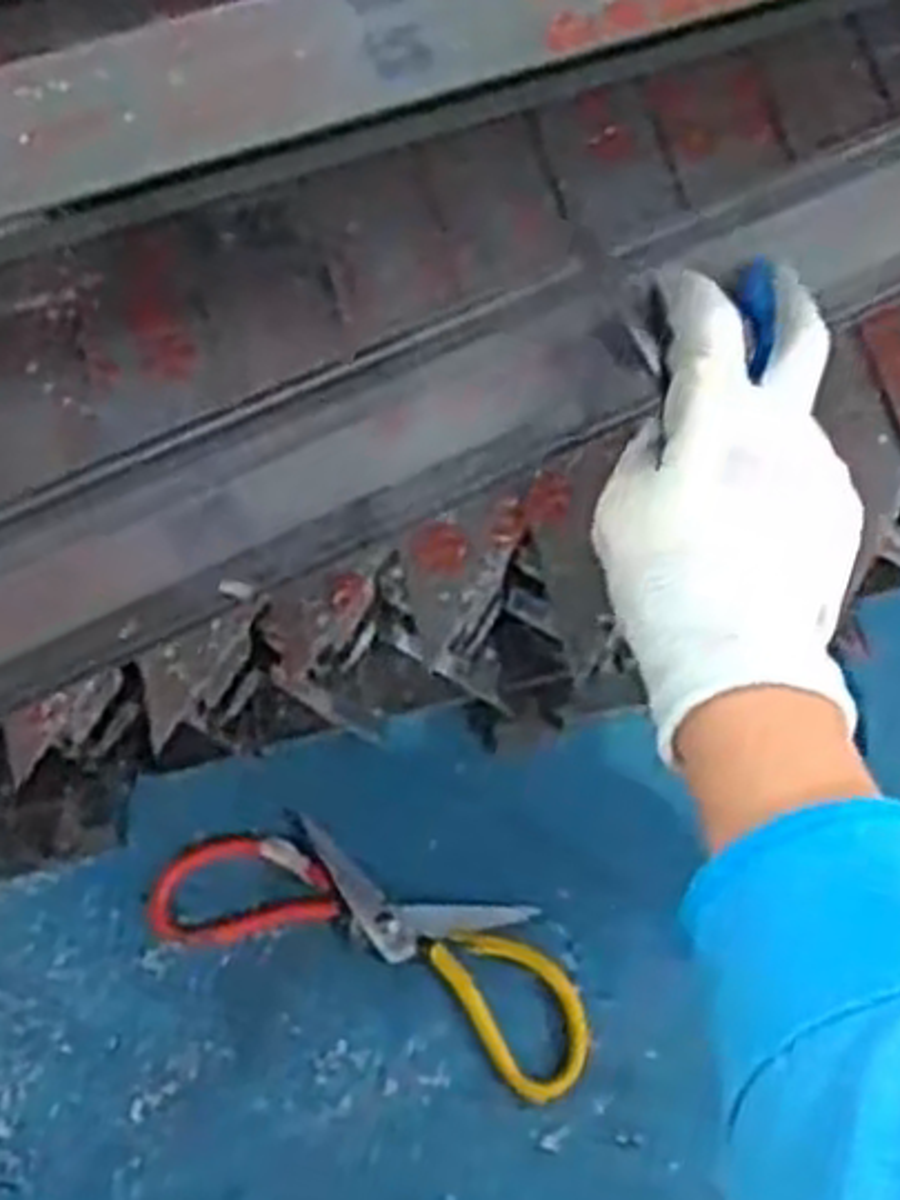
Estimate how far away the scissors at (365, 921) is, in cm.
83.7
